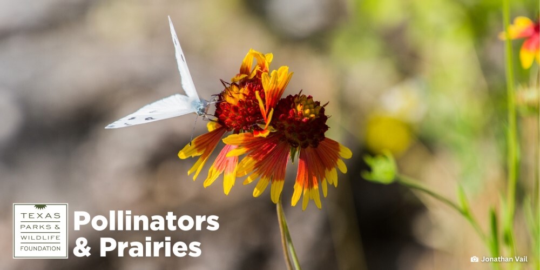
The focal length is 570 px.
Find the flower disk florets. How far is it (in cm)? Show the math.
Location: (301, 120)
Endpoints: (279, 100), (322, 140)
Apparent size = √((322 − 279)² + (140 − 100)²) = 59 px
Actual size ≈ 1.4 cm
Distance from the camera = focal length × actual size / apparent size = 570 × 1.4 / 59 = 13.5 cm
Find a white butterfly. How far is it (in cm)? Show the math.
Location: (170, 101)
Endpoints: (117, 127), (190, 74)
Apparent size = √((190 − 117)² + (127 − 74)²) = 90 px
Actual size ≈ 2.4 cm
Distance from the camera = focal length × actual size / apparent size = 570 × 2.4 / 90 = 15.2 cm
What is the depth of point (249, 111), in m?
0.14
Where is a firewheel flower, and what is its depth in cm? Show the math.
Location: (236, 115)
Endpoints: (194, 179), (272, 56)
Apparent size = √((272 − 194)² + (179 − 56)²) = 146 px
Actual size ≈ 3.6 cm
Distance from the camera = focal length × actual size / apparent size = 570 × 3.6 / 146 = 14.1 cm
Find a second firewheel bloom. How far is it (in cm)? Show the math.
Location: (269, 135)
Endpoints: (218, 101), (337, 182)
Apparent size = √((337 − 218)² + (182 − 101)²) = 144 px
Actual size ≈ 3.5 cm
Distance from the camera = focal length × actual size / apparent size = 570 × 3.5 / 144 = 13.9 cm
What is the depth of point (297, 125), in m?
0.13
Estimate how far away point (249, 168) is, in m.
0.14
